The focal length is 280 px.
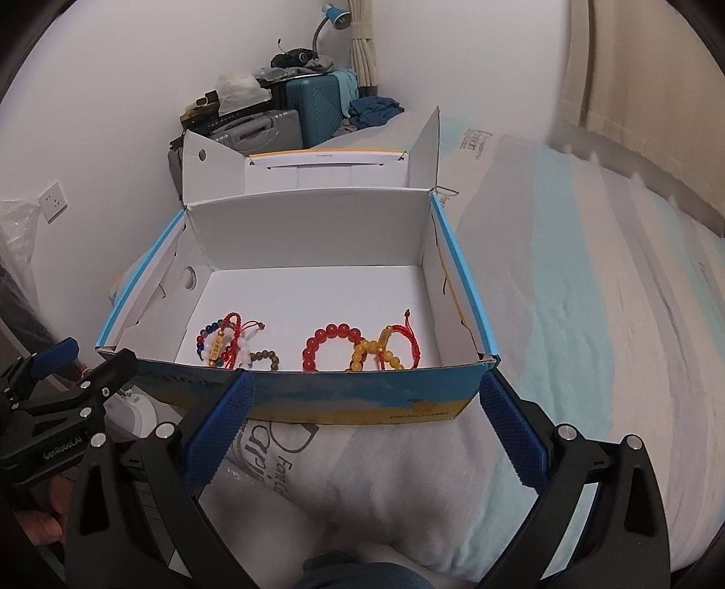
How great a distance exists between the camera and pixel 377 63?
99.3 cm

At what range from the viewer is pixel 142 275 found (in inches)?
9.05

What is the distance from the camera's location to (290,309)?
0.34 m

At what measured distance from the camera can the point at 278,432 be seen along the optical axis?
24.5 centimetres

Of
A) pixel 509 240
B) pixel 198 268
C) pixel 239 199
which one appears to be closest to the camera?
pixel 239 199

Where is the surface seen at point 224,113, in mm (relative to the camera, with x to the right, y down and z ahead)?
(-471, -583, 665)

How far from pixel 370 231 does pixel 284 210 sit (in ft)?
0.38

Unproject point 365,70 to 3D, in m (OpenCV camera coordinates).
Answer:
(-0.023, -0.987, 0.935)

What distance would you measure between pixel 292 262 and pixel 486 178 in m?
0.57

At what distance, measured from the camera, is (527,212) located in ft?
1.75

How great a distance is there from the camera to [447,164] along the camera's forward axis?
724 mm

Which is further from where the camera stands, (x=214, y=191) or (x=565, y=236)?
(x=565, y=236)

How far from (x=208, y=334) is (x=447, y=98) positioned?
1278 mm

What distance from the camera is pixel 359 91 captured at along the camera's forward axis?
103.3 centimetres

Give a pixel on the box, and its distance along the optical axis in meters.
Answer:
[316, 239], 0.363 meters

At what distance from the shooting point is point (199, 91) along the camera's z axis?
661mm

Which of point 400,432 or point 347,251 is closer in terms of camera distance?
point 400,432

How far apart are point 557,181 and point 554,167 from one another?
125 mm
